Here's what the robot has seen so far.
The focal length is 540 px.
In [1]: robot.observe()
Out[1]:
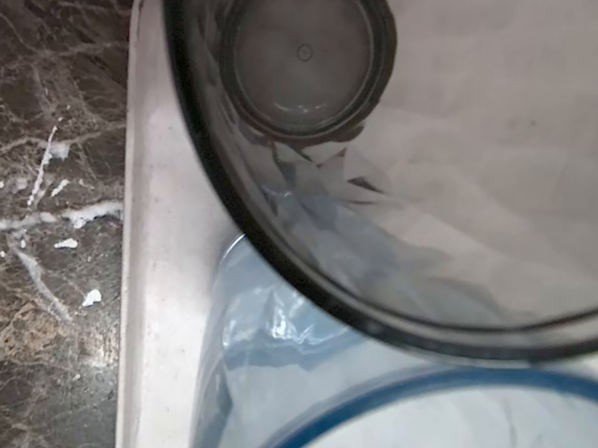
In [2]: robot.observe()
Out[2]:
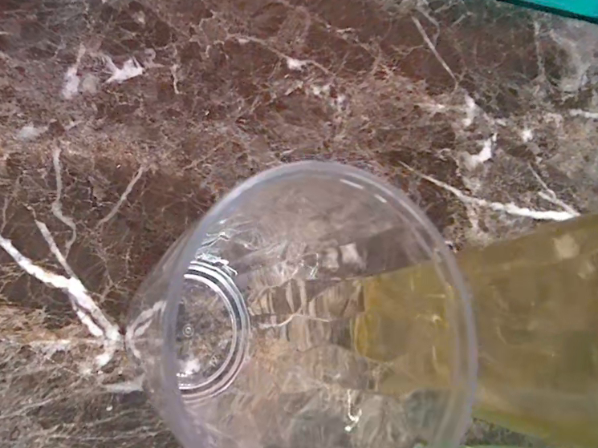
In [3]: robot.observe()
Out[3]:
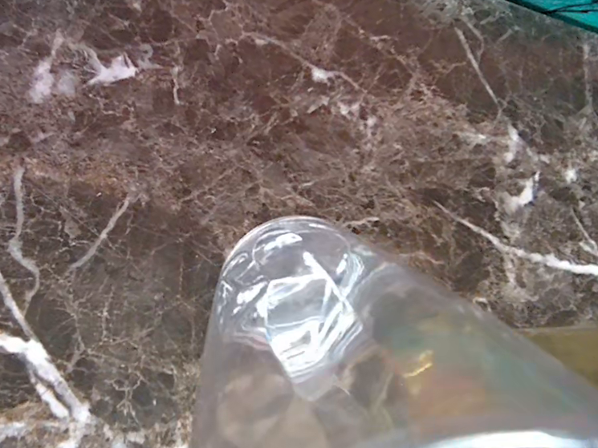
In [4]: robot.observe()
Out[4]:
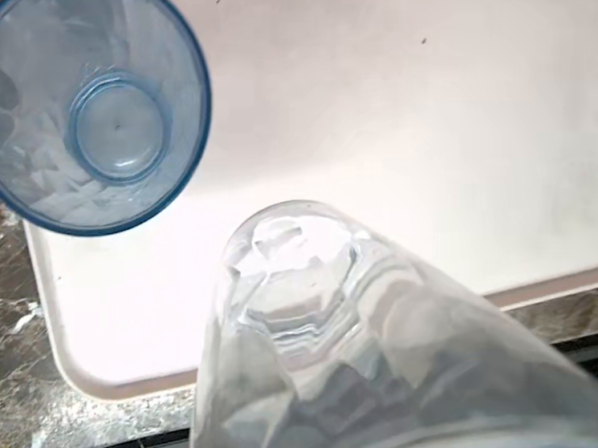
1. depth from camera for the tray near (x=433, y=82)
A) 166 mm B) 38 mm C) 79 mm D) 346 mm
D
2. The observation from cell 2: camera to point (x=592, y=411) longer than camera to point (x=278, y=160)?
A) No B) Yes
A
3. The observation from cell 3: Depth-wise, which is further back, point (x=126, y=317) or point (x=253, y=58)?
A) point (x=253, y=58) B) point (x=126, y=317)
A
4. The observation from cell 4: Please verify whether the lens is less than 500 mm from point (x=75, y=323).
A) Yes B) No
A
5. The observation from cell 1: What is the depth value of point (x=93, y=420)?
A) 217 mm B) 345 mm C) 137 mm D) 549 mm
A
